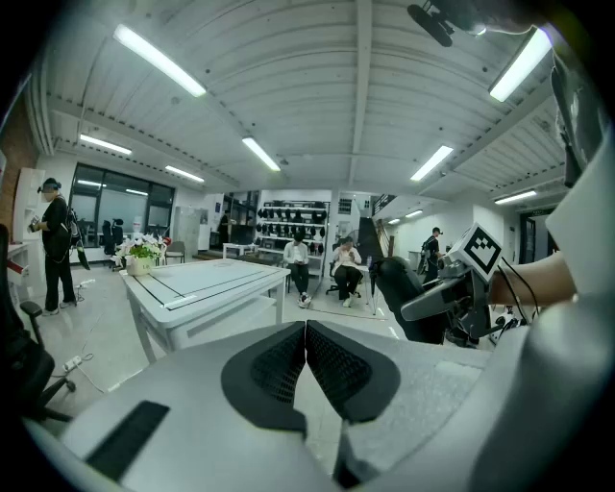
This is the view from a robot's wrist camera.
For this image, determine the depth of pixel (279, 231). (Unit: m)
3.946
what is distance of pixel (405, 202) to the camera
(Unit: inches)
176.6
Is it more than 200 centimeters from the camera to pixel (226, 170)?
yep
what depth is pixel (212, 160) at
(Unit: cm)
311.4
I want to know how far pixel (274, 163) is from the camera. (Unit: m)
2.714
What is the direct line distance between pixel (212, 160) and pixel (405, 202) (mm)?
6203
